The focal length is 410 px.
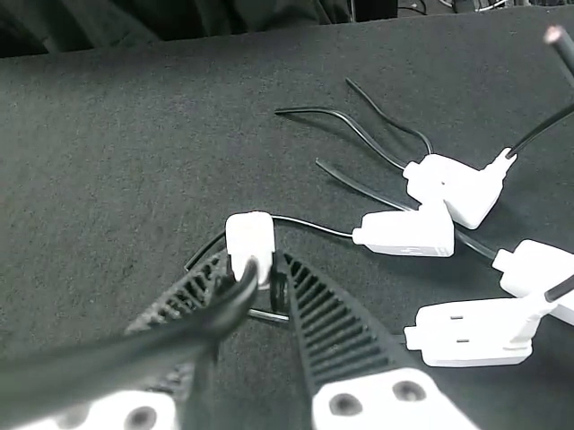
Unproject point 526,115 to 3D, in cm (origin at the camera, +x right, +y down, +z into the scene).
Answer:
(16.7, -6.4, 27.9)

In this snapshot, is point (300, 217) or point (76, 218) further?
point (76, 218)

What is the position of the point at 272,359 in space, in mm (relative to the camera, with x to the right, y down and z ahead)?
(-6, 87, 237)

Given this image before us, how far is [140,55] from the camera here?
16.76 inches

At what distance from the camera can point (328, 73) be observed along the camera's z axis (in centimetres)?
34.7

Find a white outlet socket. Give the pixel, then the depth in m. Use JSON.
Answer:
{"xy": [471, 334], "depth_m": 0.199}

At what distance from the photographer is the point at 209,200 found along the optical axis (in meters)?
0.310

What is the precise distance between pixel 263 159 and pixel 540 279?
0.197m

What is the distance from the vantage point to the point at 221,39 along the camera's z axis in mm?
405

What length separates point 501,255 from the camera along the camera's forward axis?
0.220 meters

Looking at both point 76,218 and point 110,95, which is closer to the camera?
point 76,218

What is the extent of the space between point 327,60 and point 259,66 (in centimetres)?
6.3

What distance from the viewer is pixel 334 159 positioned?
300 mm

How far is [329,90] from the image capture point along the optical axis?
13.24 inches

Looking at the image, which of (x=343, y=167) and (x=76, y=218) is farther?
(x=76, y=218)

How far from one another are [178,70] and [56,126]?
133 mm

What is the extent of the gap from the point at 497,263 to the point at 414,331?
0.057m

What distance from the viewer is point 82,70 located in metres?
0.439
